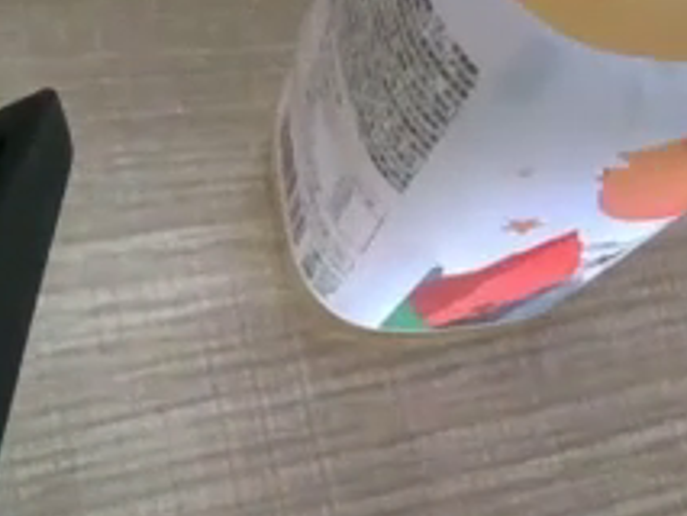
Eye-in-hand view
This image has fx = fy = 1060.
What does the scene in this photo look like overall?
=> A mostly white container with a colourful printed label rests on a surface with a wood-grain look. A dark, angular object enters from the left edge. The picture is slightly blurry, and the container is cut off by the frame.
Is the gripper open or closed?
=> It can't be told from this photo, because a pair of gripper fingers isn't clearly in view.
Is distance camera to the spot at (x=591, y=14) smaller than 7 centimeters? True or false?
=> false
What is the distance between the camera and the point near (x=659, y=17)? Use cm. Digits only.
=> 9.4
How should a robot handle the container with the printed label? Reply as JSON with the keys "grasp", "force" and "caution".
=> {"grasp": "hold it by opposite sides", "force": "gentle", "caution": "keep it upright in case it has contents"}
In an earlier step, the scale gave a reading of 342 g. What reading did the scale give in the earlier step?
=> The scale gave a reading of 342 g.
